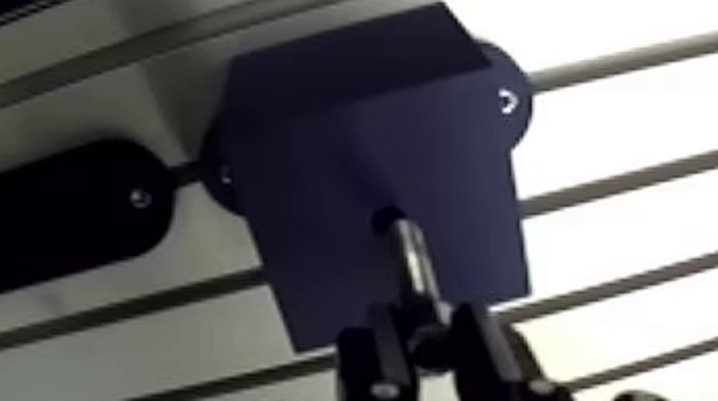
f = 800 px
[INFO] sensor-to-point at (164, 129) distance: 27 centimetres
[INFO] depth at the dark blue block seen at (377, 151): 21 centimetres
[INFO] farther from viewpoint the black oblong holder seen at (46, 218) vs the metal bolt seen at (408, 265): The black oblong holder
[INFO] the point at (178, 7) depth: 25 centimetres
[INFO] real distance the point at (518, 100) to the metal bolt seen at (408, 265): 10 centimetres
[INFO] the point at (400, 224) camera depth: 21 centimetres
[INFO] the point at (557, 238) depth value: 31 centimetres
